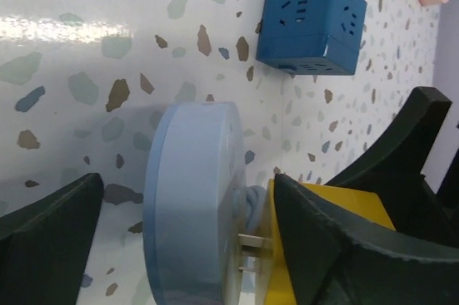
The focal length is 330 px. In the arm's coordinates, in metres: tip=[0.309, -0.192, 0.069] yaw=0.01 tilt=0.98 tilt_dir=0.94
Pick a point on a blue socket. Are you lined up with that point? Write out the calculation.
Blue socket: pixel (296, 26)
Spot straight below the gripper: (186, 180)
Error right in the picture: about 0.121 m
Error up in the picture: about 0.088 m
Picture right, in the arm's axes = (cos(yaw), sin(yaw)) = (cos(0.01), sin(0.01)) = (1.000, 0.010)
Picture up, in the arm's axes = (-sin(yaw), cos(yaw)) = (-0.010, 1.000)
Move = error right * picture right + error up * picture up = 0.121 * (1.000, 0.010) + 0.088 * (-0.010, 1.000) = (0.120, 0.089) m
Target = tip + move = (0.309, -0.192) + (0.120, 0.089) = (0.429, -0.103) m
Length of the move = sqrt(0.120^2 + 0.089^2) = 0.149 m
Lined up (within 0.02 m)? 0.149 >= 0.02, so no
